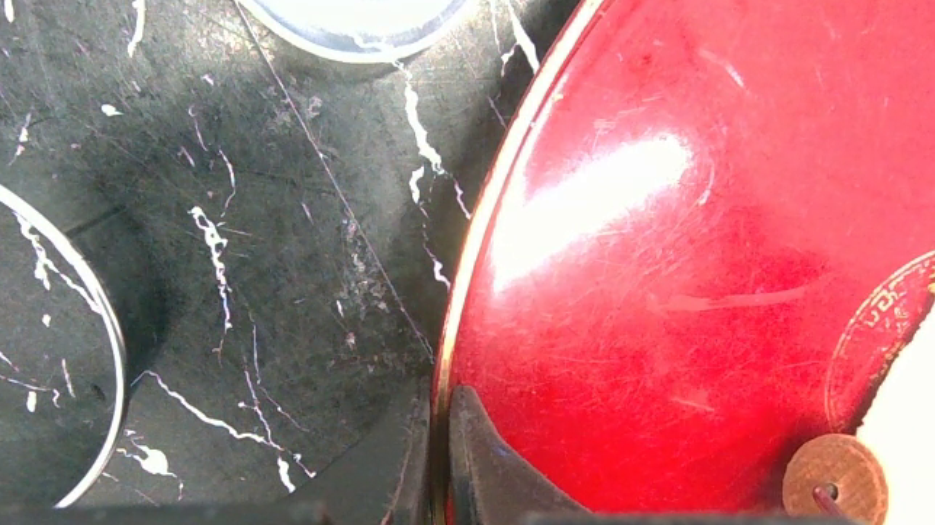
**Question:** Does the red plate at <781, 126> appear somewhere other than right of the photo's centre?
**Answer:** No

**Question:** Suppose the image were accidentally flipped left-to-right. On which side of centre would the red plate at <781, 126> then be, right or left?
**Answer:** Left

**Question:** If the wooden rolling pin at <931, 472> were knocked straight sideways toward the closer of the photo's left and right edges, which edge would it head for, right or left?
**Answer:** Right

